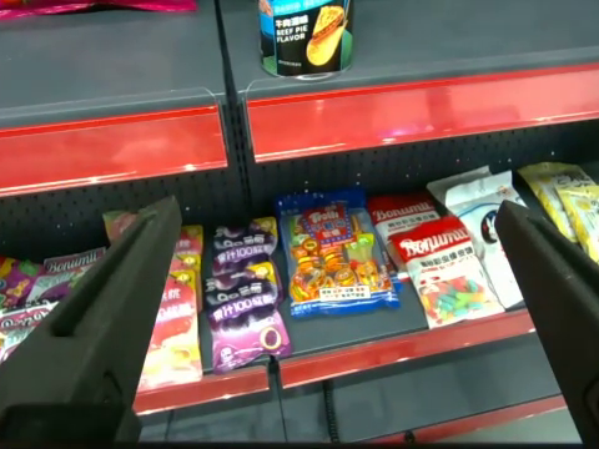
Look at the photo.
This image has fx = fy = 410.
Prompt: Do you think the point at (447,238) or the point at (392,180) is closer to the camera?
(1) the point at (392,180)
(2) the point at (447,238)
Response: (2) the point at (447,238)

Prompt: distance from camera to the point at (462,378)?
(1) 158.9cm
(2) 33.4cm
(3) 94.5cm
(4) 56.2cm
Response: (3) 94.5cm

Prompt: What's the depth of the point at (504,193) in this frame?
(1) 151.0cm
(2) 71.0cm
(3) 33.3cm
Response: (2) 71.0cm

Prompt: Depth of the point at (41,36) from the viewer?
(1) 33.6cm
(2) 10.4cm
(3) 5.8cm
(4) 18.7cm
Response: (1) 33.6cm

Prompt: Compare the point at (504,346) with the point at (164,39): which one is closer to the camera?
(1) the point at (504,346)
(2) the point at (164,39)
Response: (2) the point at (164,39)

Prompt: Report the point-to-point distance between the point at (392,180) and the point at (504,346).
(1) 98.6cm
(2) 58.0cm
Response: (2) 58.0cm

Prompt: I need the actual distance from the point at (504,193) to the point at (41,36), not the on-screen one.
(1) 40.6cm
(2) 69.5cm
Response: (2) 69.5cm

